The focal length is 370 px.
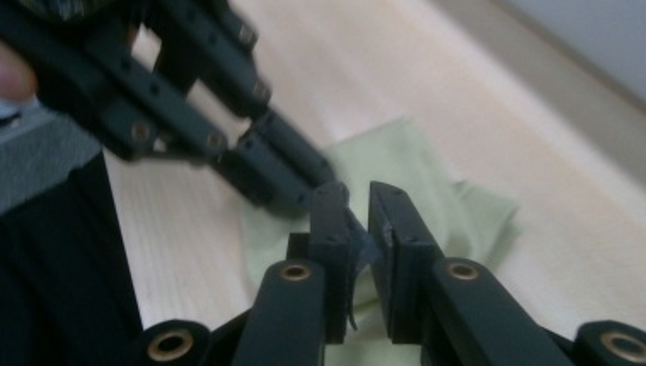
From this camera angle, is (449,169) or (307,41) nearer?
(449,169)

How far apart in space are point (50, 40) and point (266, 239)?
10.2cm

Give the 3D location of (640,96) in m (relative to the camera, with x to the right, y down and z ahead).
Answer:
(0.139, -0.038, 0.163)

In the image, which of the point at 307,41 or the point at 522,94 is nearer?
the point at 522,94

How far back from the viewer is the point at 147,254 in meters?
0.167

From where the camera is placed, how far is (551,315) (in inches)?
5.22

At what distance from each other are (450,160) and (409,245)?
0.368ft

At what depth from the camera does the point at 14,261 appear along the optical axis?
0.260 m

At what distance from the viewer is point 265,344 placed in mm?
48

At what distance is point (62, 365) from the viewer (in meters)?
0.227

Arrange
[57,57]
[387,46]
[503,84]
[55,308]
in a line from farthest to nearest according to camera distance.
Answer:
[55,308] → [387,46] → [503,84] → [57,57]

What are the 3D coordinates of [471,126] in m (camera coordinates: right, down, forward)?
(0.071, -0.027, 0.178)

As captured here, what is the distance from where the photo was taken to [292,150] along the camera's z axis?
0.143m

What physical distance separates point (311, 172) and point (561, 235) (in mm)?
103

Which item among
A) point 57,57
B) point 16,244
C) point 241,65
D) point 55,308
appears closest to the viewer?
point 57,57

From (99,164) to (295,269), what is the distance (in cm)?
32.0

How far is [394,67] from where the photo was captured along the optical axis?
0.204 meters

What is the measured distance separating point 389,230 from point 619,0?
0.154 metres

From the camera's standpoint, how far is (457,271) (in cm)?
6.6

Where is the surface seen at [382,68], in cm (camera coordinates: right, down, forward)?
(3.3, -6.3, 20.5)

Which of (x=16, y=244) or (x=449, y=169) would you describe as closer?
(x=449, y=169)

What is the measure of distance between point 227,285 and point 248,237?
2.2 cm

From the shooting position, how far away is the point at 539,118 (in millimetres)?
175
